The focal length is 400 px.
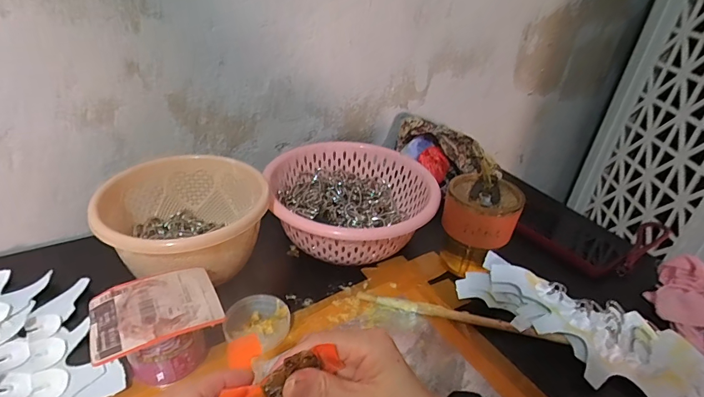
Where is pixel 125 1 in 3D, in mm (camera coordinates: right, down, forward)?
(-236, -204, 415)

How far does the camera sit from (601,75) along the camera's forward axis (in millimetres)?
767

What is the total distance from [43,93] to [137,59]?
0.100 m

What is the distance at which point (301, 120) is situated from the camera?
0.586m

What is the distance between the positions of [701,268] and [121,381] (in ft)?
1.961

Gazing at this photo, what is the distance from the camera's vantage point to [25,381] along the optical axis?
1.110ft

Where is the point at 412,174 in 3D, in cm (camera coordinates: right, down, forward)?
(8.6, -3.4, 56.3)

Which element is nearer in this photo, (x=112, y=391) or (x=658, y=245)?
(x=112, y=391)

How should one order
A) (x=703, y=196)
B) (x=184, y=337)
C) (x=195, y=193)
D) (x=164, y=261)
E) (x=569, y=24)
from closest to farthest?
(x=184, y=337) → (x=164, y=261) → (x=195, y=193) → (x=703, y=196) → (x=569, y=24)

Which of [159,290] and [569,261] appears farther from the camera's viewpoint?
[569,261]

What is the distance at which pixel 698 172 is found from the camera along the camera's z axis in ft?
1.808

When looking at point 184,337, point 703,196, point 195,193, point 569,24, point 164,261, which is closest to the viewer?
point 184,337

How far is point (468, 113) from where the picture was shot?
733mm

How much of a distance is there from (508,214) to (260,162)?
0.346m

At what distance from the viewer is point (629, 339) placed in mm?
408

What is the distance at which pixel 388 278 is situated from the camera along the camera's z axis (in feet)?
1.589

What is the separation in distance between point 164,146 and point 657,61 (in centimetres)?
72.5

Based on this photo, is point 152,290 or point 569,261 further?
point 569,261

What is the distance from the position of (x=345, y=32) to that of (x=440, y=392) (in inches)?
17.76

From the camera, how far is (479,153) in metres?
0.634

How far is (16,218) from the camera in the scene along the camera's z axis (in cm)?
46.3

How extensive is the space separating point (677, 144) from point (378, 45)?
1.489 feet

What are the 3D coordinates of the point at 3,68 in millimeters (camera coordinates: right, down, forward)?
(-345, -128, 394)
